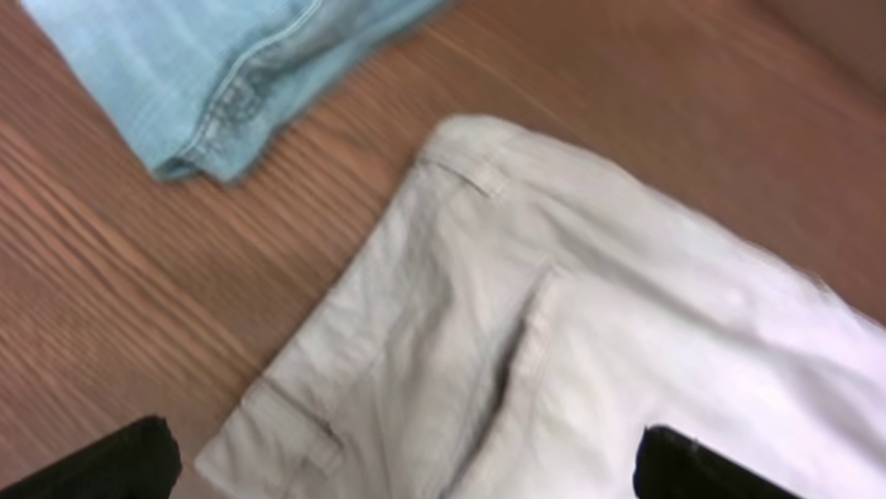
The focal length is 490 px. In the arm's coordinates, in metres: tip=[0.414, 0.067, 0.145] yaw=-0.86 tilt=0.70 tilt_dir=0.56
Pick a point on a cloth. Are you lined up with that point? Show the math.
Cloth: pixel (203, 69)
Spot straight below the gripper: (366, 411)
Gap right in the picture ≈ -0.083 m
Gap up in the picture ≈ 0.152 m
Picture right, in the arm's axes = (cos(yaw), sin(yaw)) = (cos(-0.86), sin(-0.86)) = (0.652, -0.758)
Picture up, in the arm's axes = (-sin(yaw), cos(yaw)) = (0.758, 0.652)
Move = gap right × picture right + gap up × picture up = -0.083 × (0.652, -0.758) + 0.152 × (0.758, 0.652) = (0.061, 0.162) m
New position = tip + move = (0.414, 0.067) + (0.061, 0.162) = (0.475, 0.229) m
Distance to move = √(0.061² + 0.162²) = 0.173 m
Lined up (within 0.02 m)? 0.173 ≥ 0.02, so no
